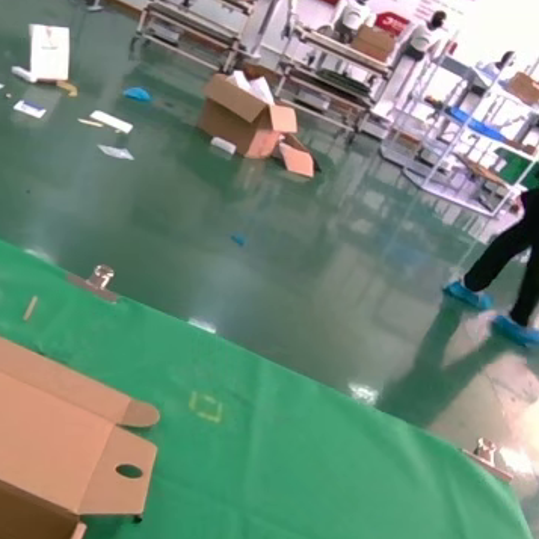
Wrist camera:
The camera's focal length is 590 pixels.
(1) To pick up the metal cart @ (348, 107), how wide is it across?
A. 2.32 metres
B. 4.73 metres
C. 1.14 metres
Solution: C. 1.14 metres
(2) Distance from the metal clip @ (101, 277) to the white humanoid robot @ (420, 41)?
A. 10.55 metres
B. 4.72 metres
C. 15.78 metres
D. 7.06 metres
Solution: D. 7.06 metres
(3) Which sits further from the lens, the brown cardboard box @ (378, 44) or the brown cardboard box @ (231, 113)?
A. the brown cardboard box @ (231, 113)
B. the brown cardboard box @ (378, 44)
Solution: B. the brown cardboard box @ (378, 44)
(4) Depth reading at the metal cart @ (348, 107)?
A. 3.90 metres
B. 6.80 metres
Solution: B. 6.80 metres
